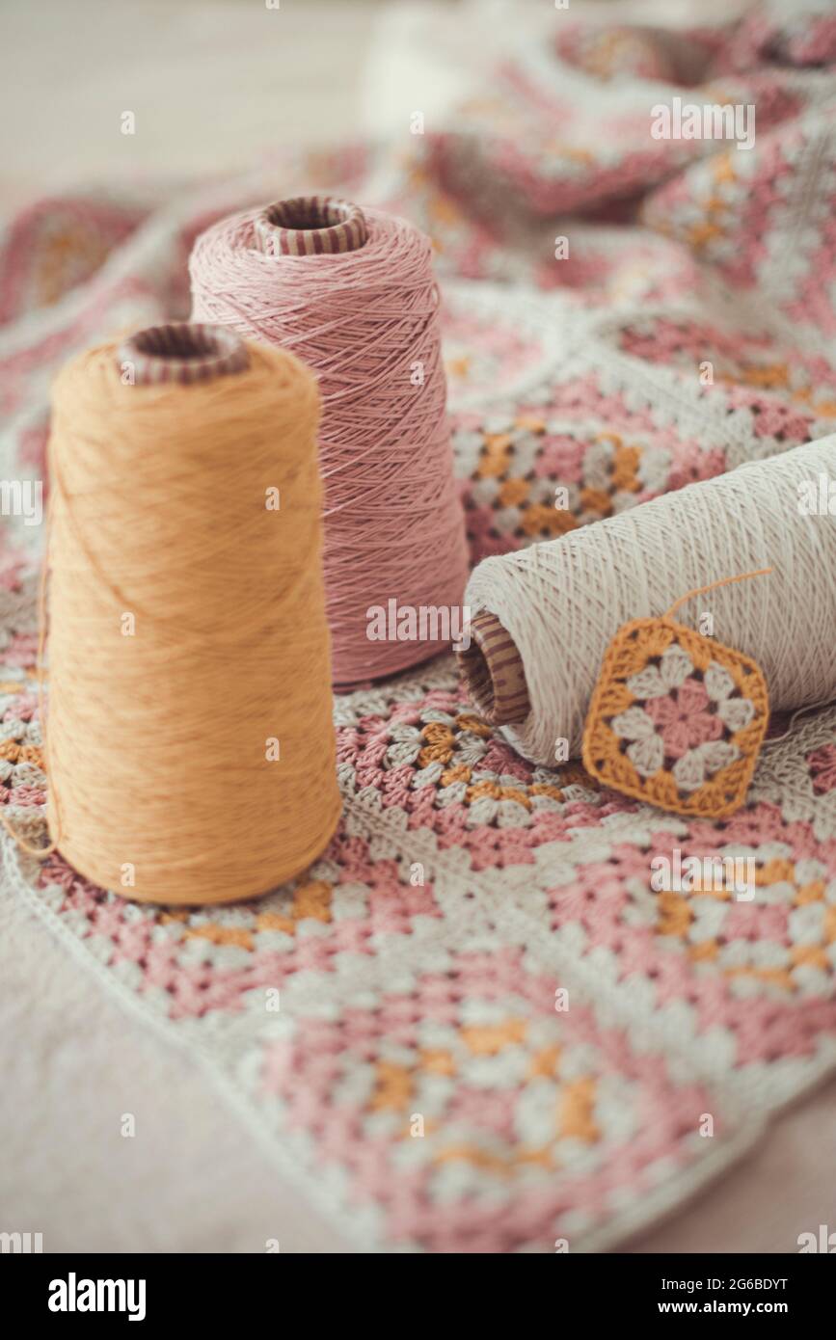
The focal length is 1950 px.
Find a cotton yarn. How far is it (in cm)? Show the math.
Location: (186, 619)
Endpoints: (182, 326), (195, 900)
Span in the image = sqrt((195 - 182)**2 + (900 - 326)**2) = 574 px
Physical span ~ 16.5 cm
Distance = focal length * physical span / span in the image = 1950 * 16.5 / 574 = 56.1 cm
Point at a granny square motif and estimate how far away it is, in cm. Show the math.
Location: (677, 720)
Endpoints: (632, 624), (722, 817)
Span in the image = sqrt((722 - 632)**2 + (817 - 624)**2) = 213 px
Physical span ~ 6.7 cm
Distance = focal length * physical span / span in the image = 1950 * 6.7 / 213 = 61.3 cm
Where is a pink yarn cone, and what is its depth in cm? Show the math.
Location: (362, 411)
Endpoints: (302, 198), (422, 659)
Span in the image = sqrt((422 - 302)**2 + (659 - 198)**2) = 476 px
Physical span ~ 15.8 cm
Distance = focal length * physical span / span in the image = 1950 * 15.8 / 476 = 64.7 cm
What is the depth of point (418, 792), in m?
0.629
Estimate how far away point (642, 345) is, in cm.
78.6
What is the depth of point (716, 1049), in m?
0.540
